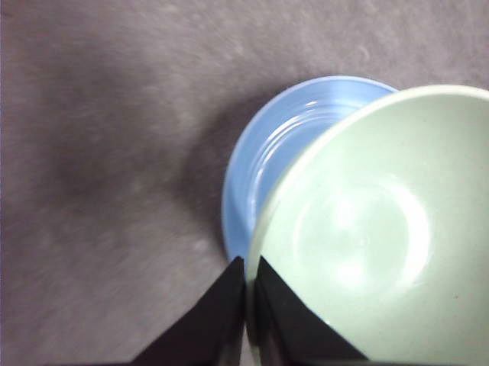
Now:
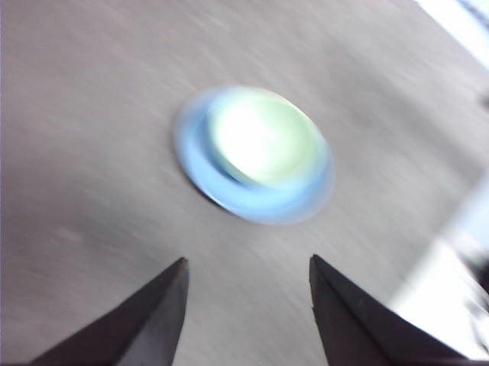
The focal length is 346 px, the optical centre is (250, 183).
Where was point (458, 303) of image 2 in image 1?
out of view
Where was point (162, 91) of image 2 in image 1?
[195, 65]
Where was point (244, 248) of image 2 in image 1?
out of view
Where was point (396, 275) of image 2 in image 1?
out of view
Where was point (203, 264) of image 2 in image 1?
out of view
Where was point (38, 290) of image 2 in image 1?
out of view
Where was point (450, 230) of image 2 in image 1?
out of view
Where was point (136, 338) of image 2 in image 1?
on the gripper
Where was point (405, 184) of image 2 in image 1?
out of view
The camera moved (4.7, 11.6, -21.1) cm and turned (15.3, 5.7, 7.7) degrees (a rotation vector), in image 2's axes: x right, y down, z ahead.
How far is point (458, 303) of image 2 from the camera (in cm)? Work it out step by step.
Match in image 1: out of view, so can't triangulate
Estimated depth: about 46.3 cm
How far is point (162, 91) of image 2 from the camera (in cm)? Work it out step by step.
Match in image 1: (195, 65)
Lens distortion: small
Without the rotation = (195, 65) rotated by (-15.3, -5.7, -7.7) degrees = (154, 170)
Parallax in y = 170 - 91 = 79 px
Pixels from centre = 170 - 183 = -13 px
Depth = (focal length * move down - pixels from centre * move ahead) / parallax = (346 * 11.6 - (-13) * (-21.1)) / 79 = (4013.6 - 274.3) / 79 = 3739.3 / 79 = 47.3 cm
